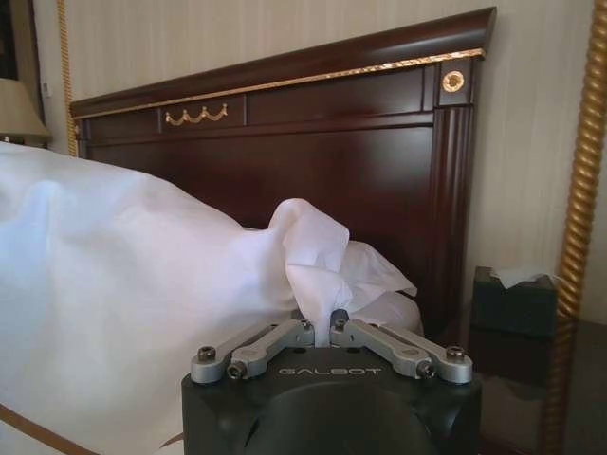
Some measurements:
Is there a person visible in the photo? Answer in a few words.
No, nobody is visible.

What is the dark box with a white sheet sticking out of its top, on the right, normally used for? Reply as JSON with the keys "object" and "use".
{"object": "tissue box", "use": "holding and dispensing tissues"}

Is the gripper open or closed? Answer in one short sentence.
The gripper is closed on a piece of white fabric.

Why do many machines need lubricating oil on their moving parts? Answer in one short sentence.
Oil reduces friction and wear between parts that rub together.

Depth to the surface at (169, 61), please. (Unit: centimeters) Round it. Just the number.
150

